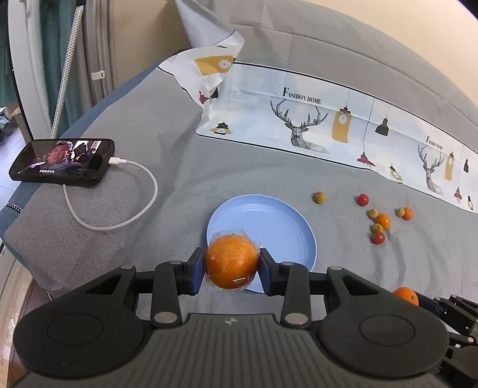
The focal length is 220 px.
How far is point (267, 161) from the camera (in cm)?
54.9
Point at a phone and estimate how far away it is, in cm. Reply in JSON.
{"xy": [63, 162], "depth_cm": 21.5}
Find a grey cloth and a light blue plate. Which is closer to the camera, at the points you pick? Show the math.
Grey cloth: at (167, 167), depth: about 38.0 cm
Light blue plate: at (269, 221), depth: about 42.1 cm
Comparison: 38.0 < 42.1
Closer to the camera: grey cloth
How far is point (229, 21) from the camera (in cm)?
49.2
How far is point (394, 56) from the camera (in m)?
0.472
